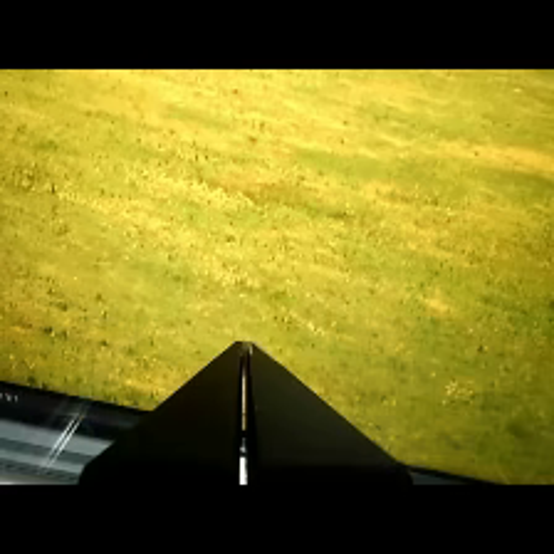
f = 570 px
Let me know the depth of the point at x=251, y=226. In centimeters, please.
around 28.4 cm
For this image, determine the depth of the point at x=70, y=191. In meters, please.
around 0.283 m
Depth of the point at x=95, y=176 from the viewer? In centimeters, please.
around 28.0 cm
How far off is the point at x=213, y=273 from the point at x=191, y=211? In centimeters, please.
around 3.3 cm
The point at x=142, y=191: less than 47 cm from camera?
yes
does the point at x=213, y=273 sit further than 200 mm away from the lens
yes
